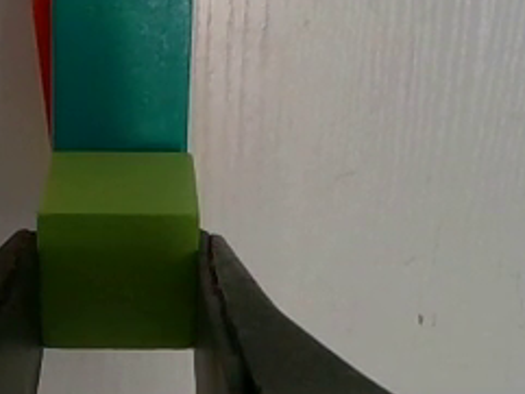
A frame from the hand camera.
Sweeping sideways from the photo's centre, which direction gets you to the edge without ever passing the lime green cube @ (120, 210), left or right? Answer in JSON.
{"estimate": "right"}

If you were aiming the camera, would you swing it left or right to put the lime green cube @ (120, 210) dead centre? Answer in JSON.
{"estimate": "left"}

